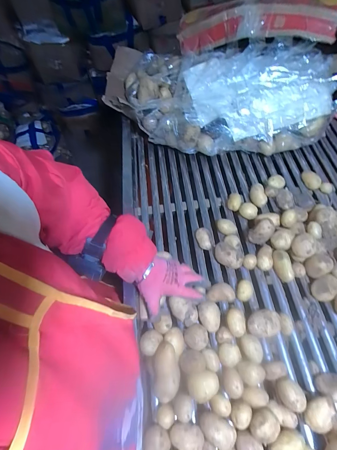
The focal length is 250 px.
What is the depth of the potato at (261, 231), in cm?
54.4
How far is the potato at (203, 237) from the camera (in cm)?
58.2
